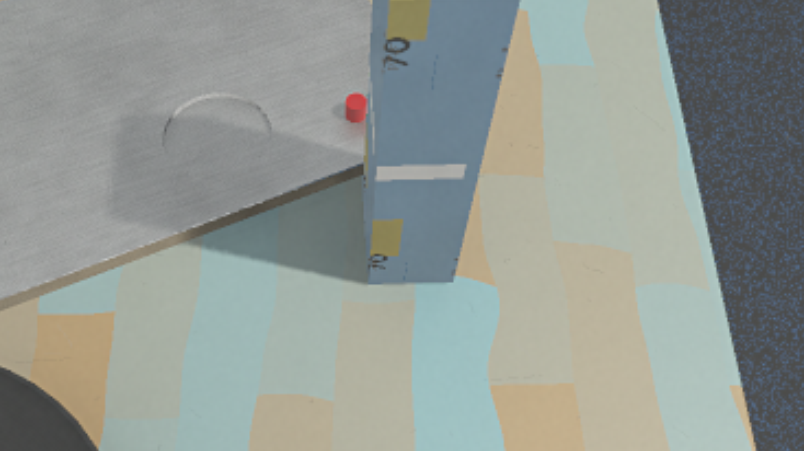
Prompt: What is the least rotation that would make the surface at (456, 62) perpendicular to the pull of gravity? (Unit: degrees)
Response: roughly 90°

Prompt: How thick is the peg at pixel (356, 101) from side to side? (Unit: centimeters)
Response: roughly 1.0cm

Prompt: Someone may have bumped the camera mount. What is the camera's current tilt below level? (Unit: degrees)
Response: roughly 58°

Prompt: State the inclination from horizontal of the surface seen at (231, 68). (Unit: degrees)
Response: roughly 0°

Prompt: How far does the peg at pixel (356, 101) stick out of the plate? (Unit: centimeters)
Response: roughly 1.0cm

